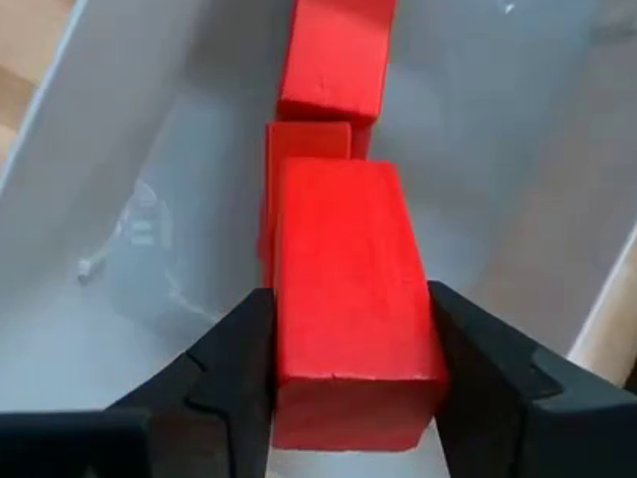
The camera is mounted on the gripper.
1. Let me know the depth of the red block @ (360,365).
0.082 m
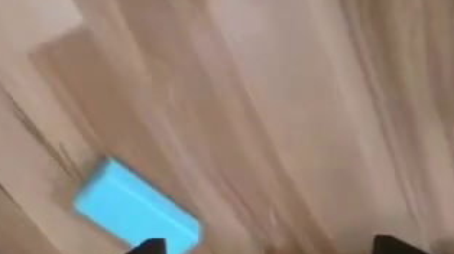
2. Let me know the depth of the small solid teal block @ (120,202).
0.235 m
